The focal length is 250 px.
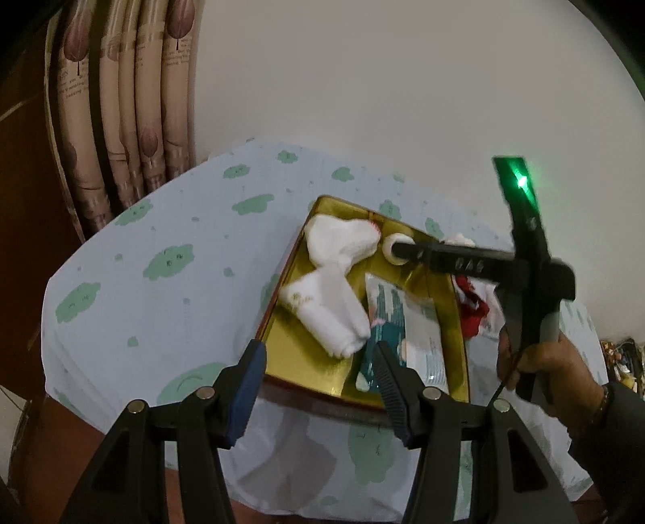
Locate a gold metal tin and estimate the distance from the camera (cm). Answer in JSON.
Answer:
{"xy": [306, 355], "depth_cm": 21.1}

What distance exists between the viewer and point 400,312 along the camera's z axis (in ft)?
0.77

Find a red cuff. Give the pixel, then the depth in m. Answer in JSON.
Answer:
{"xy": [343, 238], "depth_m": 0.271}

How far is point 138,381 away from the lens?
0.489 ft

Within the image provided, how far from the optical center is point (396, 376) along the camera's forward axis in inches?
3.36

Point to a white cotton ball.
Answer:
(397, 238)

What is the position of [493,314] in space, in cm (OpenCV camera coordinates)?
(25.5, 5.4, 29.2)

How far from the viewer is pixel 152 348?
6.74 inches

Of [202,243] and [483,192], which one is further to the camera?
[483,192]

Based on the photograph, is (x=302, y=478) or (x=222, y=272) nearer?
(x=302, y=478)

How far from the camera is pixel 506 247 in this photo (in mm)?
469

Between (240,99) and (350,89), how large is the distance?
289 mm

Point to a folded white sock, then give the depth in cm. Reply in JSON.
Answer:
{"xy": [327, 315], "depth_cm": 20.4}

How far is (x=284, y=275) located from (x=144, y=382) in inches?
5.96

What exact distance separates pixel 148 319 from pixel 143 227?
0.481 ft

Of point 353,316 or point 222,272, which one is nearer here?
point 353,316

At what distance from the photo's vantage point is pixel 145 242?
0.24m

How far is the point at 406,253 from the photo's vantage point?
9.19 inches

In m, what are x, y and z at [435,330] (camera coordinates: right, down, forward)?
(0.118, 0.054, 0.226)

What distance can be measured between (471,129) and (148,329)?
0.64 m

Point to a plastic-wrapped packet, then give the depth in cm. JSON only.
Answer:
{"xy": [403, 331], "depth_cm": 21.7}

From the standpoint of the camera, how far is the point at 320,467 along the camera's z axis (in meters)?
0.14
